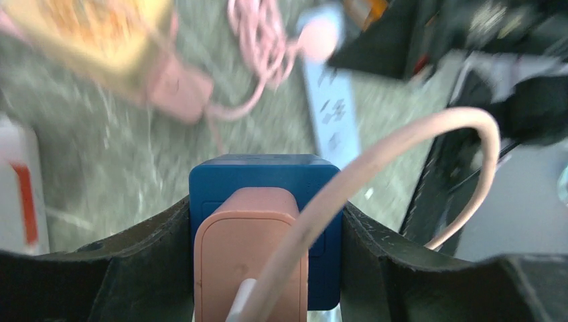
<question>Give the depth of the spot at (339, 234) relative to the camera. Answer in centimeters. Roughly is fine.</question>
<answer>Its depth is about 12 centimeters.</answer>
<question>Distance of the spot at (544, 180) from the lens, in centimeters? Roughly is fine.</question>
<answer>Around 58 centimeters.</answer>
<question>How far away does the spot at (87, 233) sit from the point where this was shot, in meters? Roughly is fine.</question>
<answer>It's 0.25 meters away.</answer>
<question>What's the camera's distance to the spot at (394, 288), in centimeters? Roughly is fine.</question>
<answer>It's 7 centimeters away.</answer>
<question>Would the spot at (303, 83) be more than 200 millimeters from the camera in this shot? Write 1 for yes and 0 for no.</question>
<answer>1</answer>
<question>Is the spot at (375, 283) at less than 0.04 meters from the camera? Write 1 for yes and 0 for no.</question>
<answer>0</answer>
